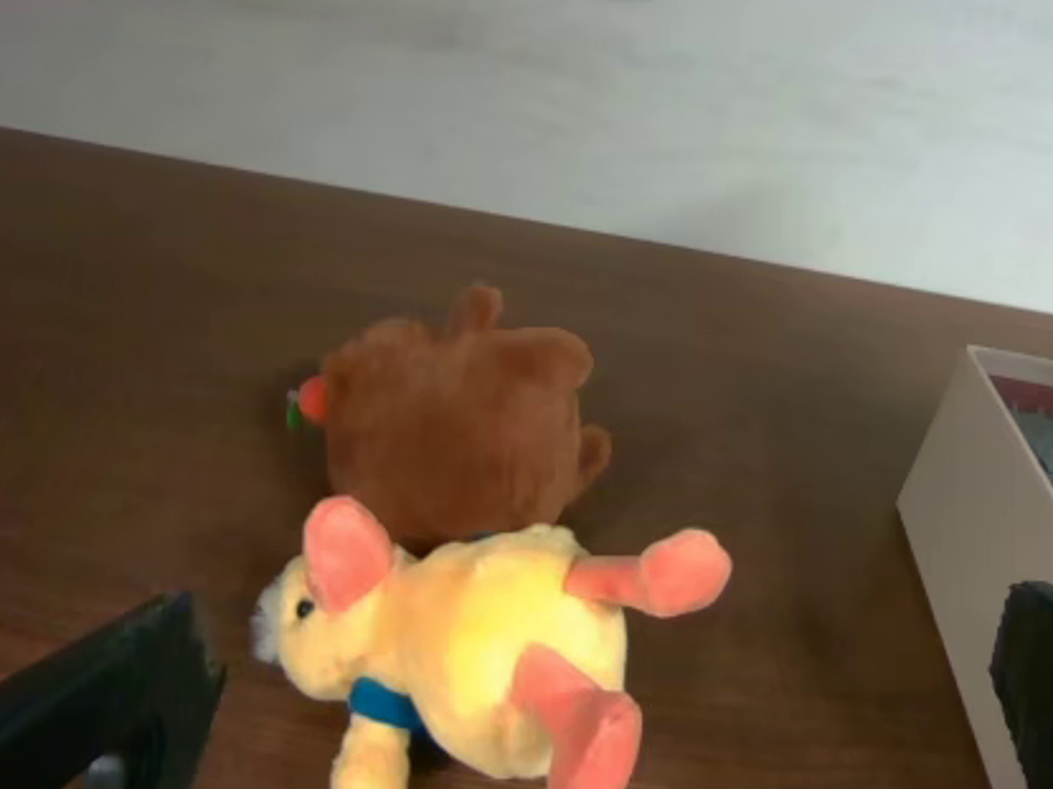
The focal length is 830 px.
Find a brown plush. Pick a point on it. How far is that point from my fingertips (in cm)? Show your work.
Where the fingertips would meet: at (605, 630), depth ≈ 9.5 cm
Brown plush: at (455, 417), depth ≈ 29.1 cm
Ahead = object depth - fingertip depth = 29.1 - 9.5 = 19.6 cm
Right of the fingertips ≈ -5.5 cm
Down from the fingertips ≈ -0.6 cm
Total distance = √(ahead² + right² + down²) = √(19.6² + (-5.5)² + (-0.6)²) = 20.4 cm
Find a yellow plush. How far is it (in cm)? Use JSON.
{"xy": [473, 645], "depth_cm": 21.8}
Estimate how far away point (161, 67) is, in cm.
58.8
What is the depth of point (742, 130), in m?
0.584
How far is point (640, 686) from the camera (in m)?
0.290
